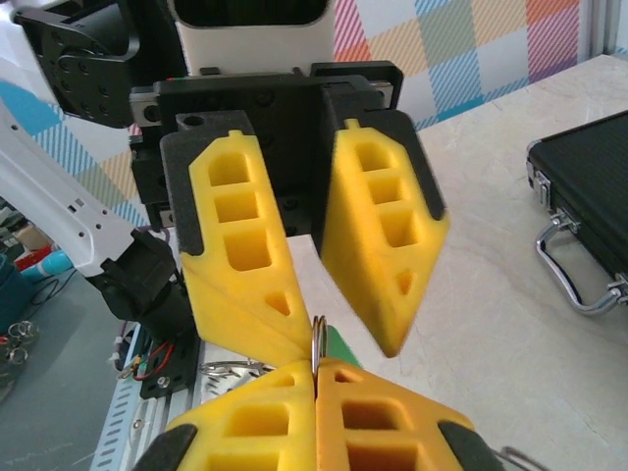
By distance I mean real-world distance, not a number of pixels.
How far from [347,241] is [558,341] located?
0.30 m

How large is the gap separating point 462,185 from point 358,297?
1.492 ft

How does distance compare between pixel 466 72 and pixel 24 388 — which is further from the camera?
pixel 466 72

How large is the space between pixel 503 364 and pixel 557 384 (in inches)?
1.58

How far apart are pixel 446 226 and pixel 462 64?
0.68 metres

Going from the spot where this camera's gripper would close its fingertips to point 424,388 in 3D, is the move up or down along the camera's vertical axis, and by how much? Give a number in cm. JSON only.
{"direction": "down", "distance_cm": 9.8}

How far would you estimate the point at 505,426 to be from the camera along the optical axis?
0.959ft

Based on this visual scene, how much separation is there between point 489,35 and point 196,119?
2.312 feet

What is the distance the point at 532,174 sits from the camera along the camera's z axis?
1.418 feet

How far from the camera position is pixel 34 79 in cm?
22.2

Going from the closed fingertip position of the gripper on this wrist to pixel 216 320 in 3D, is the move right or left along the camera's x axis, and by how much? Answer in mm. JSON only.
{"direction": "left", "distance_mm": 24}

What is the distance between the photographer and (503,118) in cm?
60.2

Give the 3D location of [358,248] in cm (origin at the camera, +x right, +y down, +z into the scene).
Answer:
(1.4, 0.3, 10.9)

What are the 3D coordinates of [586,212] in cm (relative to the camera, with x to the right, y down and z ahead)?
(25.0, -2.2, 34.4)

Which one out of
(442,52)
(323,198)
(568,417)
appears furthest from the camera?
(442,52)

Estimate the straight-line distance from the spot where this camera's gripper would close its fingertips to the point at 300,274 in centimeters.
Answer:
41.7

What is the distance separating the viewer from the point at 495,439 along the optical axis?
28.9cm

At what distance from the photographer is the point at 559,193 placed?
0.38 metres

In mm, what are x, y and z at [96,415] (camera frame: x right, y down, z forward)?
(-258, 217, 464)

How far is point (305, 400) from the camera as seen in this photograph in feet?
0.23

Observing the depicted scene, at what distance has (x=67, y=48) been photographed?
0.20 metres

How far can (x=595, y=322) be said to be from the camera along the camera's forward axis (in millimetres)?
323

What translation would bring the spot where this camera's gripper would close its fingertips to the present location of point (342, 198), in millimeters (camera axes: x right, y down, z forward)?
(8, -46, 22)

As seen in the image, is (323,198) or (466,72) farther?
(466,72)

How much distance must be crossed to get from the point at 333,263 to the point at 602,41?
31.24 inches

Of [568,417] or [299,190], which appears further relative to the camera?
[568,417]

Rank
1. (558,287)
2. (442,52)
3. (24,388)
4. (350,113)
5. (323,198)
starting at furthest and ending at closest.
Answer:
1. (442,52)
2. (24,388)
3. (558,287)
4. (323,198)
5. (350,113)
